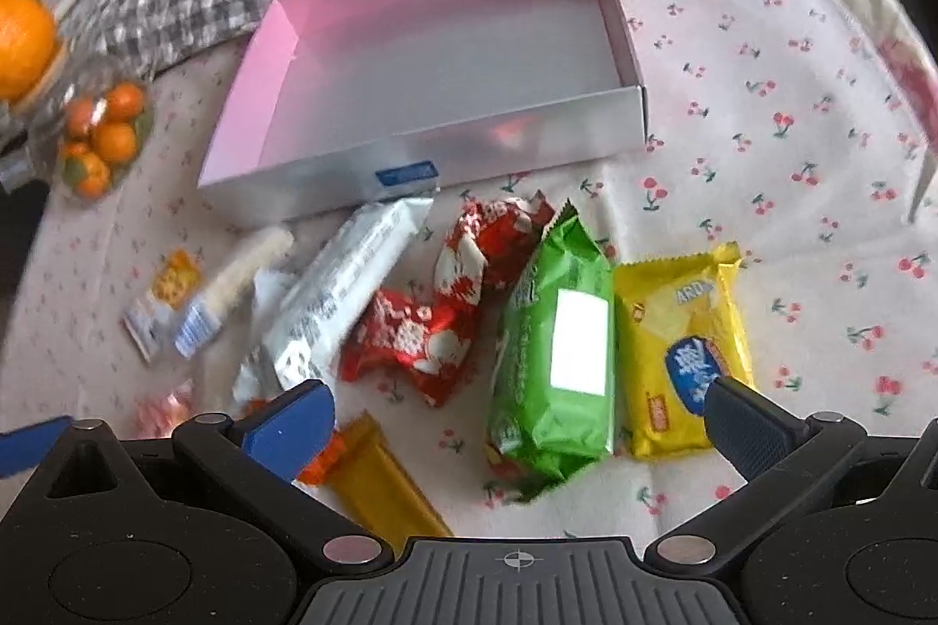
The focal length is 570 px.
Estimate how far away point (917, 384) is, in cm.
20.3
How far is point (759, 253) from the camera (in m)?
0.25
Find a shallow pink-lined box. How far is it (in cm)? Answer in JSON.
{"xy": [444, 55], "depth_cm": 36.6}
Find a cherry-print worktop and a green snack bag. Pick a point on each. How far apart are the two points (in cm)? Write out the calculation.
Cherry-print worktop: pixel (788, 101), depth ≈ 28.8 cm
Green snack bag: pixel (559, 352), depth ≈ 20.3 cm
Gap across the image ≈ 18.1 cm
Depth gap = 28.8 - 20.3 = 8.5 cm
Total distance = √(gap across the image² + depth gap²) = √(18.1² + 8.5²) = 20.0 cm
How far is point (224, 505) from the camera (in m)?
0.07
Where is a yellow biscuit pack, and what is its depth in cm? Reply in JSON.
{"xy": [681, 337], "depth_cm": 22.3}
